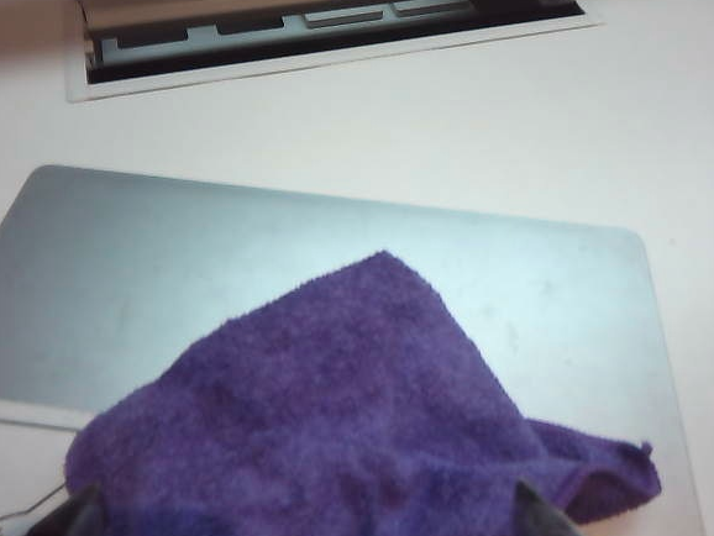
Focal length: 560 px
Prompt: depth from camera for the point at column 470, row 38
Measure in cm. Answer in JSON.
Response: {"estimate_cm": 43.9}

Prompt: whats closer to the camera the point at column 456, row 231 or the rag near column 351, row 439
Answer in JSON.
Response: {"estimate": "rag near column 351, row 439"}

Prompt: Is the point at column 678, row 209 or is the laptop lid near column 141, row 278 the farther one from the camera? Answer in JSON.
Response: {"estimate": "point at column 678, row 209"}

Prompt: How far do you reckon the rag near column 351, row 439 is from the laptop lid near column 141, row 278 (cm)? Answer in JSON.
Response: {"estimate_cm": 14.4}

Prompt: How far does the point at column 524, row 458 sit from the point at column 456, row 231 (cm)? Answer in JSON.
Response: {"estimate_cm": 13.1}

